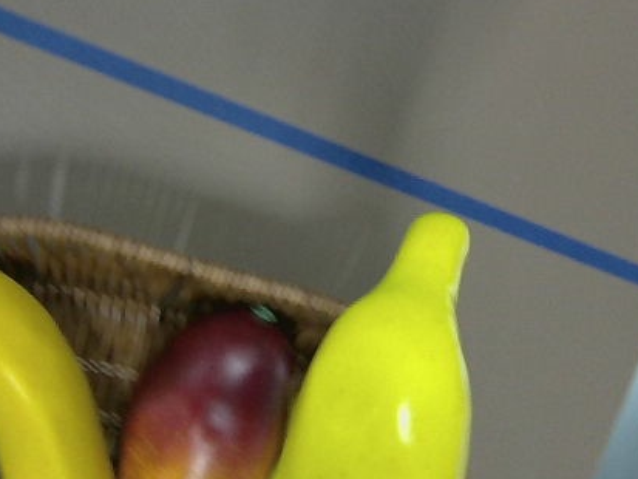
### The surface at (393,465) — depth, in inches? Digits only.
5.5

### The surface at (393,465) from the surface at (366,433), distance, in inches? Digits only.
0.3

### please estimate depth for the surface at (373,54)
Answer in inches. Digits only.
13.7

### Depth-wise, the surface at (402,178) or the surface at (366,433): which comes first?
surface at (366,433)

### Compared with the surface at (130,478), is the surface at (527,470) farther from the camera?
Yep.

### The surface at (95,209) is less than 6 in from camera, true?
Nope.

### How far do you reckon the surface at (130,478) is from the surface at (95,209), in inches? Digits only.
5.0

